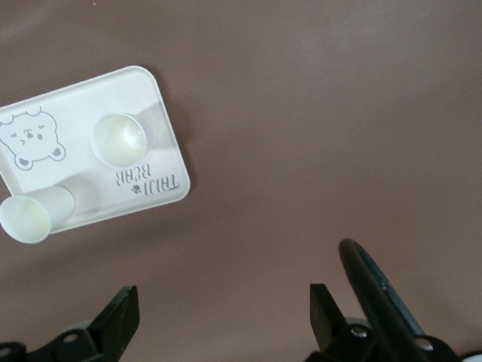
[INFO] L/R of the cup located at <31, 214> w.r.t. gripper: left
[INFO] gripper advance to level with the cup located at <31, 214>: 10.9 in
